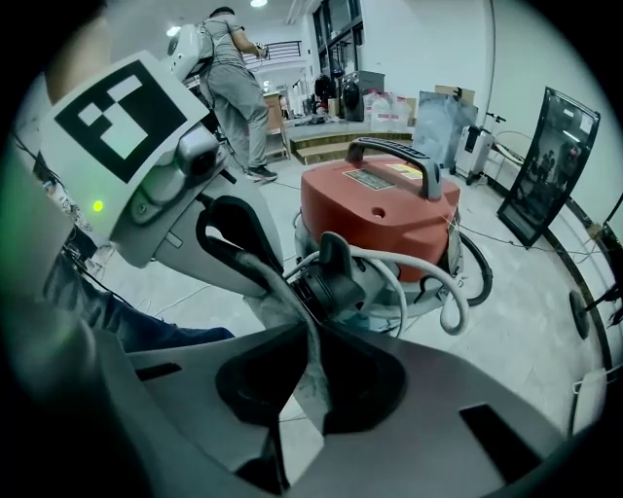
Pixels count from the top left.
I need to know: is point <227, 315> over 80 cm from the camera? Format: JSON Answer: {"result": false}
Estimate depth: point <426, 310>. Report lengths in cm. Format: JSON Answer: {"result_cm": 16.1}
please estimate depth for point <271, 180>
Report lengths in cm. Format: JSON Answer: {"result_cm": 127.7}
